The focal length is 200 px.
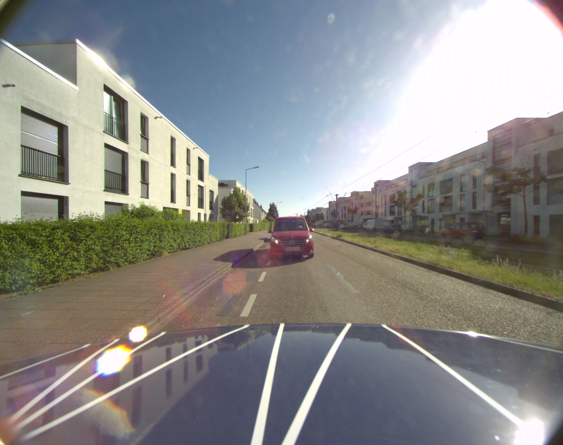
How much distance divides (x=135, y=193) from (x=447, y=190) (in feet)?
132

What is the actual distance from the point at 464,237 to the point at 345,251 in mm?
17670

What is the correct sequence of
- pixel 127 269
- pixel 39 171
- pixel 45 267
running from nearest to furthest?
pixel 45 267, pixel 127 269, pixel 39 171

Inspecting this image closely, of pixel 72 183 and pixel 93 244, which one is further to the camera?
pixel 72 183

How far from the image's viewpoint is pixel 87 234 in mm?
5364

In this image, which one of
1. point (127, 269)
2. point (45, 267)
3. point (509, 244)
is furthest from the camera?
point (509, 244)

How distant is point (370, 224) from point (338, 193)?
32.5ft

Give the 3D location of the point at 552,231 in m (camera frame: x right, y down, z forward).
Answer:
(25.83, 0.63, 18.95)

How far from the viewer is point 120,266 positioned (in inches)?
250

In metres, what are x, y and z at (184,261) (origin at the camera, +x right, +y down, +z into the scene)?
(-3.97, 1.51, 7.99)

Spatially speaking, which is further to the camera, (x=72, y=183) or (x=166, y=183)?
(x=166, y=183)

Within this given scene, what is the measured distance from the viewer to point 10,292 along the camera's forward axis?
3.93 m

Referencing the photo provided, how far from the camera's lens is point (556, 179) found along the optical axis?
1936cm

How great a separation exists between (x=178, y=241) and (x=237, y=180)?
1068 inches

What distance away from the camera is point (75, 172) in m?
8.27

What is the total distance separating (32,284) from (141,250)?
3.00m

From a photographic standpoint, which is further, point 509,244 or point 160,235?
point 509,244

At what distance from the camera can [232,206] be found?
82.4 feet

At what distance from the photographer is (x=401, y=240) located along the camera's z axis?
16.8 metres

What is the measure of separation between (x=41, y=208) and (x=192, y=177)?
11805 millimetres

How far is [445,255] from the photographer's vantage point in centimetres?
749

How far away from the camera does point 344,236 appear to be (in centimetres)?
1768

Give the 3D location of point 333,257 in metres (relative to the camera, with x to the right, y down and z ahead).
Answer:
(2.26, 1.47, 8.86)
